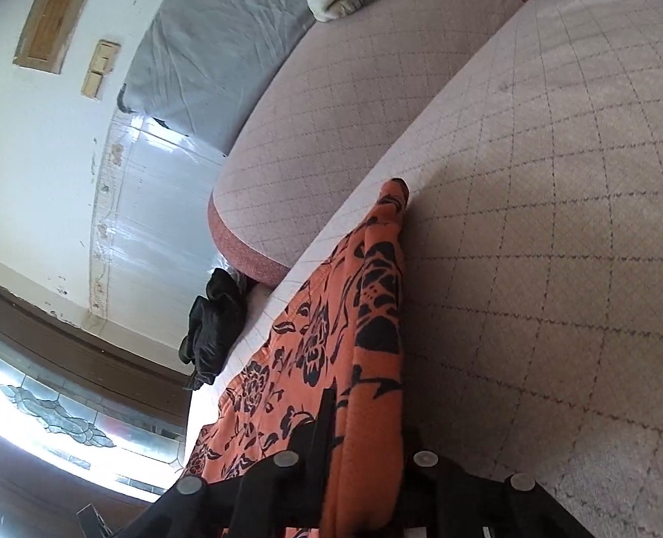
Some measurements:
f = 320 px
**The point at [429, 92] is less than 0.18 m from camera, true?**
No.

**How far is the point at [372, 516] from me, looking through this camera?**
0.057 m.

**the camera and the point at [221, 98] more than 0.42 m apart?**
Yes.

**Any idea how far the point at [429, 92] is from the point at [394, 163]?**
0.153 m.

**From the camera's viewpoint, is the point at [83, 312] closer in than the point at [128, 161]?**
No.

